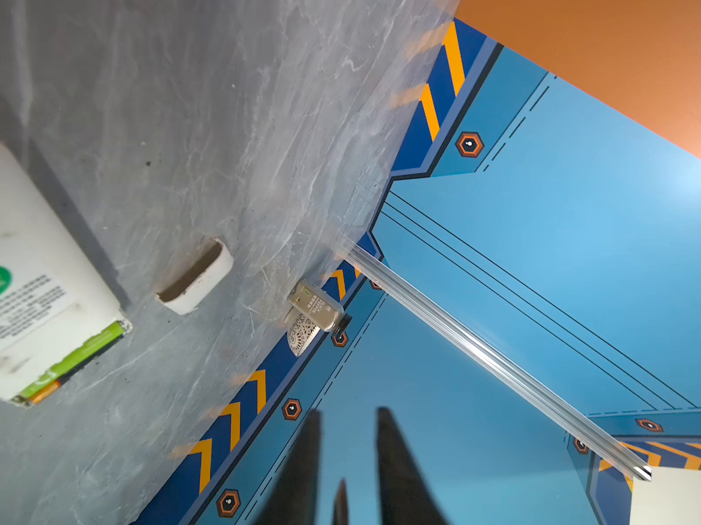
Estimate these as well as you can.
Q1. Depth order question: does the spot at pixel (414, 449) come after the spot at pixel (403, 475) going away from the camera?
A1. Yep

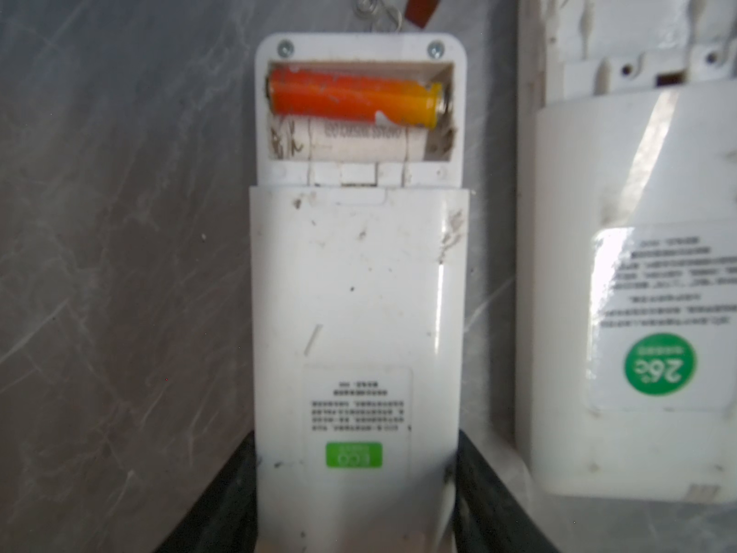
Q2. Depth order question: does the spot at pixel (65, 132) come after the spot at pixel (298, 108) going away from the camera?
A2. Yep

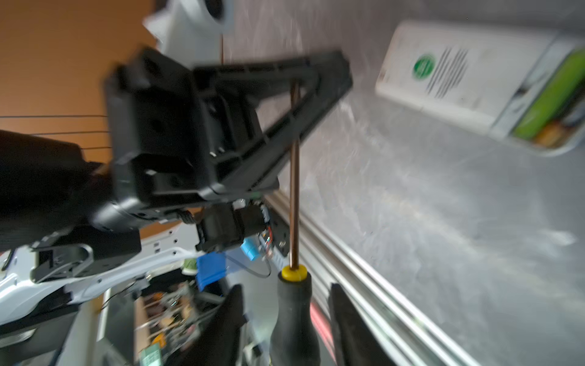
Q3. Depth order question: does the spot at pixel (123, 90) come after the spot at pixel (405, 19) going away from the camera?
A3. Nope

